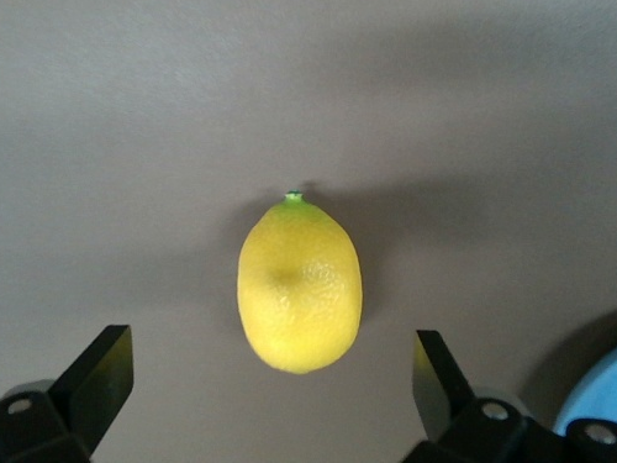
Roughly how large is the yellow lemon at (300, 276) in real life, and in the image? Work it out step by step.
Physical size ≈ 8.7 cm
Edge pixels: (300, 194), (300, 373)
Apparent size = 373 - 194 = 179 px
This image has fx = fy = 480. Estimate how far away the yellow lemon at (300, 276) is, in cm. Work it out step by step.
Depth = focal length · physical size / apparent size = 480 · 8.7 / 179 = 23.3 cm
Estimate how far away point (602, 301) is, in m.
0.27
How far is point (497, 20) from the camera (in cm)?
23.8
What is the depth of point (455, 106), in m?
0.25
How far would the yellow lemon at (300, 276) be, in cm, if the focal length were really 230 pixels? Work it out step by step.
Depth = focal length · physical size / apparent size = 230 · 8.7 / 179 = 11.2 cm
